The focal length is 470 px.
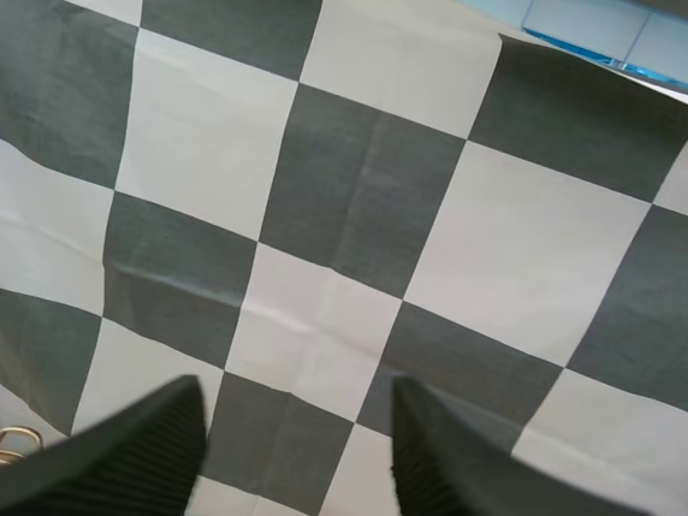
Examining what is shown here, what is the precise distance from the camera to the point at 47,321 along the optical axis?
537mm

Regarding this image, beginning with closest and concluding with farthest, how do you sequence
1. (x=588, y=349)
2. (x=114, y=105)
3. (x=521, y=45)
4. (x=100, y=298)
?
1. (x=521, y=45)
2. (x=588, y=349)
3. (x=114, y=105)
4. (x=100, y=298)

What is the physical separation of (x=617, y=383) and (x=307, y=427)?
318mm

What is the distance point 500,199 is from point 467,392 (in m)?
0.193

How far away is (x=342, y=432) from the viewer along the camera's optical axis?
510mm

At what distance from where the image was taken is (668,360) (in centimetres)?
39.6

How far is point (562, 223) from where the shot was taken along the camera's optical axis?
0.394 metres

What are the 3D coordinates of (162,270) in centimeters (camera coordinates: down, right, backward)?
(1.3, -19.2, -49.8)

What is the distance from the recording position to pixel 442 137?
403mm

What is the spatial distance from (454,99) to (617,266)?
19.8 cm

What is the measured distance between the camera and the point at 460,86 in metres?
0.390

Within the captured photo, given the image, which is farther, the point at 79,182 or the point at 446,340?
the point at 79,182

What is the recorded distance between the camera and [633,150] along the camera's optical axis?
369mm

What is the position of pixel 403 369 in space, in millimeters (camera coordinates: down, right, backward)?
(114, 61, -471)

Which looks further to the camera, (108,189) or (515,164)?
(108,189)

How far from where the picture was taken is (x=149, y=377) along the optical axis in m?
0.540

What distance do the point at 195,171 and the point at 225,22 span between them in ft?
0.452

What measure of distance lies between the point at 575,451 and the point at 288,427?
0.300 meters

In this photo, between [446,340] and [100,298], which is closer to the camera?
[446,340]

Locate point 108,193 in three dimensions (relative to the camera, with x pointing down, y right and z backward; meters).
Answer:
(-0.067, -0.241, -0.481)

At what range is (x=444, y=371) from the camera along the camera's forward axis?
0.455 metres

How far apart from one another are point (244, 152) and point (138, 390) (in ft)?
1.025

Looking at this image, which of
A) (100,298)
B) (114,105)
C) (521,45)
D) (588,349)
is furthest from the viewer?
(100,298)
